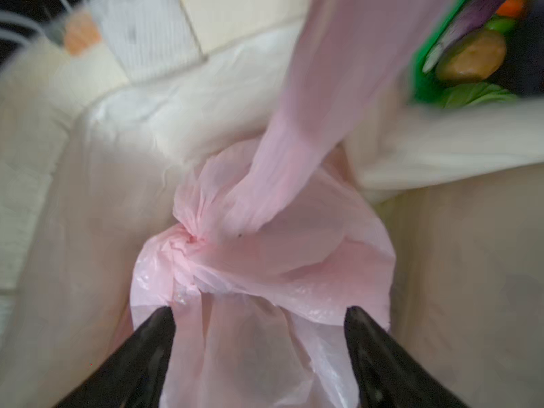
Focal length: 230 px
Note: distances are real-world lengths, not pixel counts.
Euclidean the spot at (112, 139)–the spot at (437, 76) ... 16 inches
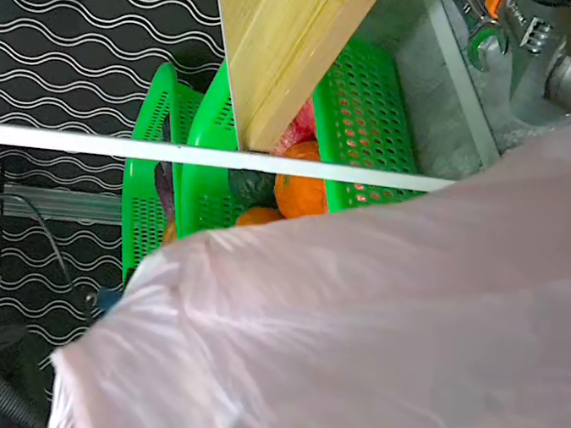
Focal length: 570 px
Euclidean the spot at (63, 201)–the spot at (26, 247) ... 4 inches
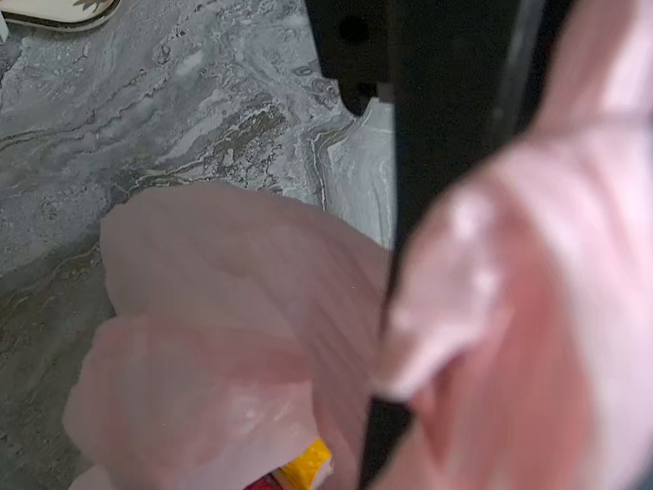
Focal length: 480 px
Euclidean the spot at (303, 112)–the spot at (7, 223) ... 10 inches
